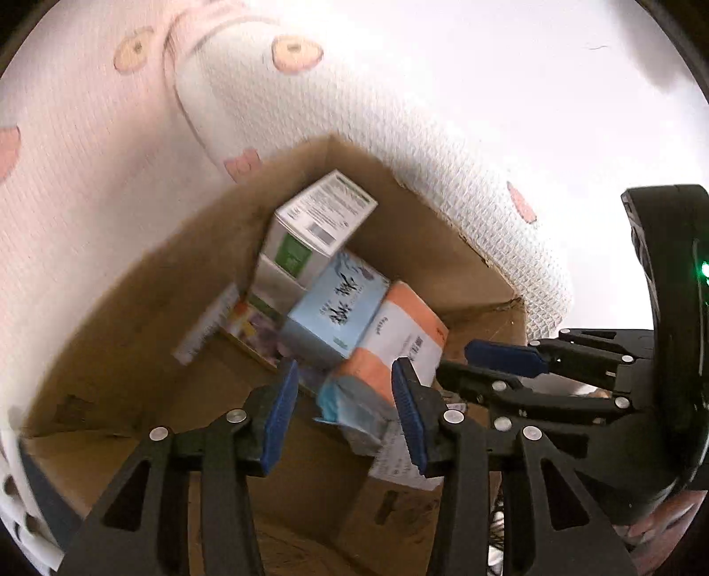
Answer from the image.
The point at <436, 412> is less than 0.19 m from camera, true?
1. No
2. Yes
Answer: 2
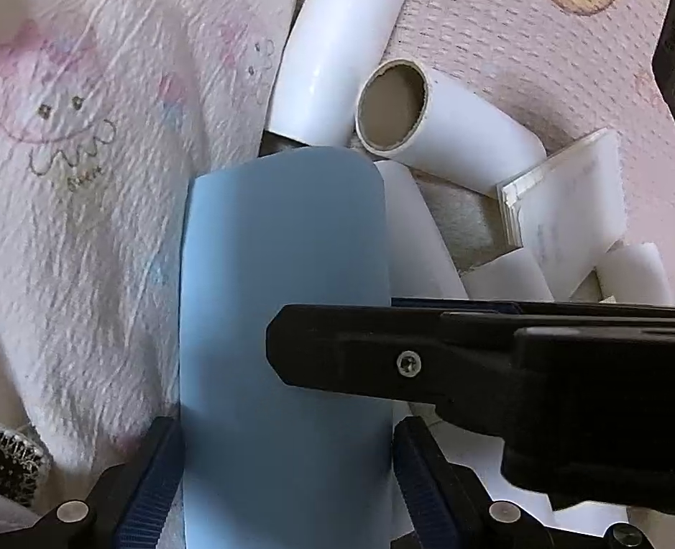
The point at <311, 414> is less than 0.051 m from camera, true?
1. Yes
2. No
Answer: 2
